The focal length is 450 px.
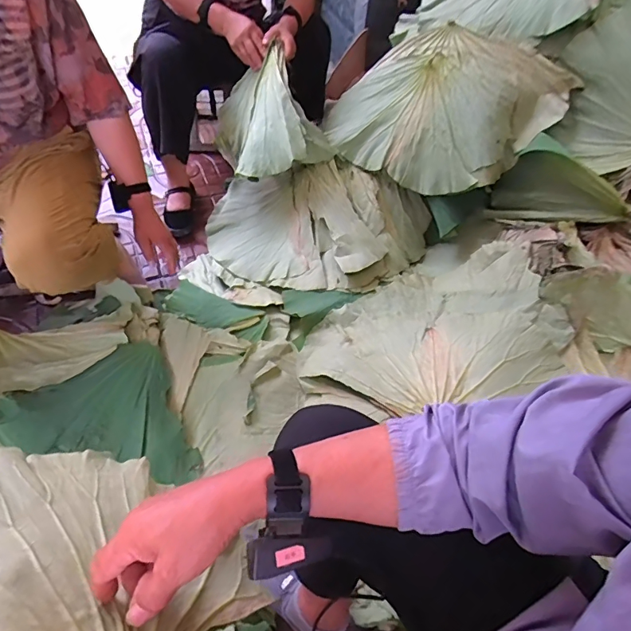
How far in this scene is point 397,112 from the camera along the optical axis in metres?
1.13

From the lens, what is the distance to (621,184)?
1.02m

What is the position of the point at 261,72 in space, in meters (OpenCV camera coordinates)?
(-0.139, -0.628, 1.153)

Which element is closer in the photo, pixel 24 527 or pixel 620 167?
pixel 24 527

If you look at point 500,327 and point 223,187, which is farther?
point 223,187

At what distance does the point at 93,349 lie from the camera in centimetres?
98.2

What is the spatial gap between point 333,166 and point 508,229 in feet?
1.55

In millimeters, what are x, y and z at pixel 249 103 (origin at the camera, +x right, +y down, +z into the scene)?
(-179, -577, 1214)

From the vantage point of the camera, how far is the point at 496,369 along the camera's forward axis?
0.90m

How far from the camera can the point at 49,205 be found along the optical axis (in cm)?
77.7

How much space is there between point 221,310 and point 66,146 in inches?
18.77

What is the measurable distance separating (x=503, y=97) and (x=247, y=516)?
107.8 cm

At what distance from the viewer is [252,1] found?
4.160 ft

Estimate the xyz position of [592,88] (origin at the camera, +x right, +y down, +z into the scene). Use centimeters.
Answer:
(62.3, -51.0, 100.5)

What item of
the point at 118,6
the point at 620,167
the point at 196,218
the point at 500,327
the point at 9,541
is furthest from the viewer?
the point at 118,6

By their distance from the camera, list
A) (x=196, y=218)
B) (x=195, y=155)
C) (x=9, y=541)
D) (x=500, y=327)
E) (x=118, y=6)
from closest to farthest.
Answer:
(x=9, y=541) < (x=500, y=327) < (x=196, y=218) < (x=195, y=155) < (x=118, y=6)

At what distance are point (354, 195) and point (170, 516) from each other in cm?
97.9

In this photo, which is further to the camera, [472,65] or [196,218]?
[196,218]

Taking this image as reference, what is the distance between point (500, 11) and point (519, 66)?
161 millimetres

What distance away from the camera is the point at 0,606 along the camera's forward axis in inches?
13.51

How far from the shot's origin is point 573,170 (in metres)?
0.99

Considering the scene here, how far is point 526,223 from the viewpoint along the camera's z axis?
1.09 metres

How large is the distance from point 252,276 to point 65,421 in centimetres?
54.6
